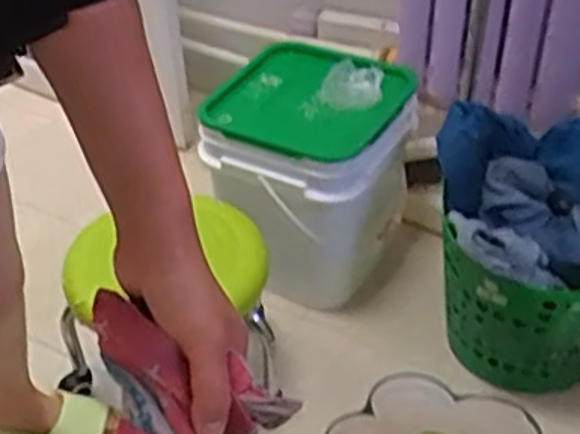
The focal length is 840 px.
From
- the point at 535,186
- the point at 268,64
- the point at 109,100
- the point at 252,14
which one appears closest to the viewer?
the point at 109,100

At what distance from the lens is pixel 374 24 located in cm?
163.8

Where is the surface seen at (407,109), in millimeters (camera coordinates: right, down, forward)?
(184, -167, 1400)

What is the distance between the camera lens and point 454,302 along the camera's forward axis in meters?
1.34

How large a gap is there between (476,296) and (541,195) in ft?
0.64

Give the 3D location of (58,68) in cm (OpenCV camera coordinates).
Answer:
(-13.0, -8.2, 47.8)

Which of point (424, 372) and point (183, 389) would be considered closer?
point (183, 389)

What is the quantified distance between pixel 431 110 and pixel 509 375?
535 millimetres

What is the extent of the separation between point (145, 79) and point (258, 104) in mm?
971

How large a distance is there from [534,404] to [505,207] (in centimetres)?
30.8

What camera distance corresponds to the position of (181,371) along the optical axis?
49.1 cm

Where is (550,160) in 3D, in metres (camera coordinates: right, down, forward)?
(0.392, -0.081, 1.340)

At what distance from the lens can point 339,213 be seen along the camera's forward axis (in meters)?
1.44

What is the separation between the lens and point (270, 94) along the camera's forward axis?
1.46 m

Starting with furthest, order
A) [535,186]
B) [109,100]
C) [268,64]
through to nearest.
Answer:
[268,64], [535,186], [109,100]

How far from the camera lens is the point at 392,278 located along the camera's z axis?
1536mm

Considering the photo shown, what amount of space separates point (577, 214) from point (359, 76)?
0.41 m

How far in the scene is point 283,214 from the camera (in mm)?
1392

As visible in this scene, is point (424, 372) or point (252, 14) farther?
point (252, 14)

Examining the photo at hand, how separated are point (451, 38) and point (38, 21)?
3.866 ft

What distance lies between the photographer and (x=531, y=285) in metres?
1.19

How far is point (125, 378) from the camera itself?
1.603 ft
